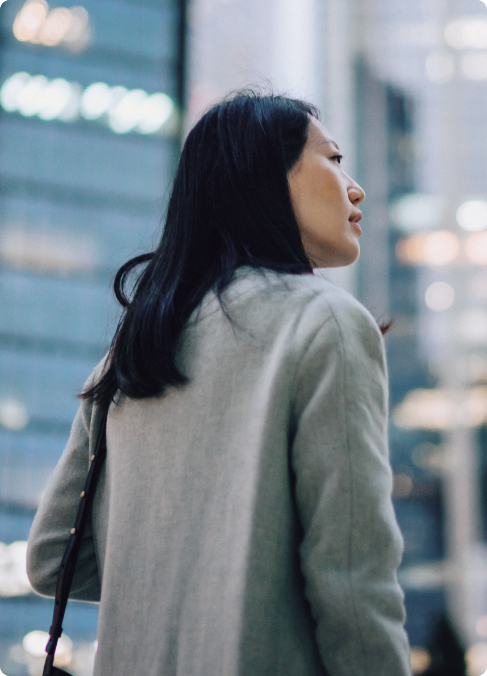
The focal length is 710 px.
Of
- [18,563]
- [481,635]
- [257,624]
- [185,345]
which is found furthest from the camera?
[18,563]

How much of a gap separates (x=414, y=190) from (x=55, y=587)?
3510 centimetres

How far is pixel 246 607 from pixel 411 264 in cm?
3375

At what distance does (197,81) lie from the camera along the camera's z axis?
43.2 meters

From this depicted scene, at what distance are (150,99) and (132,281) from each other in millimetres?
42756

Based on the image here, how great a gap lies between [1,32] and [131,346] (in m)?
45.0

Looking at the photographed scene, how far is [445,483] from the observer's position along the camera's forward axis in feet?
104

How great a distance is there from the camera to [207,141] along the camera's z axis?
1250mm

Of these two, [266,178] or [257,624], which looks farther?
[266,178]

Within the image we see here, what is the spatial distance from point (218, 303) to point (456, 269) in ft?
109

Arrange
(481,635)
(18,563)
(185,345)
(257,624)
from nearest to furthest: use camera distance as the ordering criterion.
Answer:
(257,624), (185,345), (481,635), (18,563)

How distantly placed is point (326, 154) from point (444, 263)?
109ft

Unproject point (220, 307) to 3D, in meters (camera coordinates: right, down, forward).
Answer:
(-0.03, -0.04, 1.07)

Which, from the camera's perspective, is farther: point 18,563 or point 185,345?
point 18,563

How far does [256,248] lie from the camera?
1134 mm

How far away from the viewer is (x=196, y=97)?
42.7 meters

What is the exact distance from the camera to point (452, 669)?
14.4 metres

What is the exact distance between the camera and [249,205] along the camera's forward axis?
1.15 meters

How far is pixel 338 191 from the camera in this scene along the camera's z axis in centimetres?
122

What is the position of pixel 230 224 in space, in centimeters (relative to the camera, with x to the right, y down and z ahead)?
(-2, -18, 116)

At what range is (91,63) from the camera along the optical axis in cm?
4119

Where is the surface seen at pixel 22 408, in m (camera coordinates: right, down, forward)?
(-11.61, 3.68, 37.50)

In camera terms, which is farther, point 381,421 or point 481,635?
point 481,635
